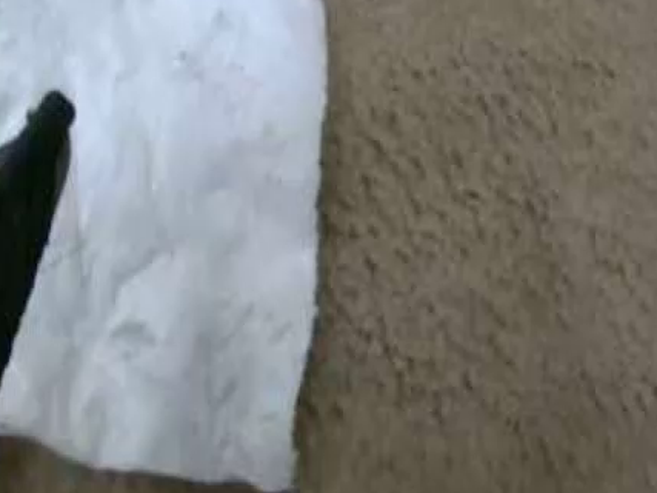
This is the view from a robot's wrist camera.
Taking depth into account, what's the distance between pixel (370, 97) and the tissue near (140, 153) (centimetres)? -> roughly 5.6 cm
Quick check: how far is pixel (480, 368) from pixel (373, 490) (centimetres)? -> roughly 3.1 cm
Estimate how far from the lens the tissue near (140, 153) is. In centimetres, please. -> roughly 16.0 cm
Estimate depth: pixel (370, 97). In centimetres, please. -> roughly 18.3 cm
Pixel (311, 259) is how far from the camera (centimetres)? -> roughly 15.7 cm
Quick one: how much further out is pixel (350, 284) than pixel (57, 160) (centimetres)? -> roughly 5.0 cm
Give me the range from the camera to pixel (106, 83). In centimetres, please. -> roughly 16.5 cm
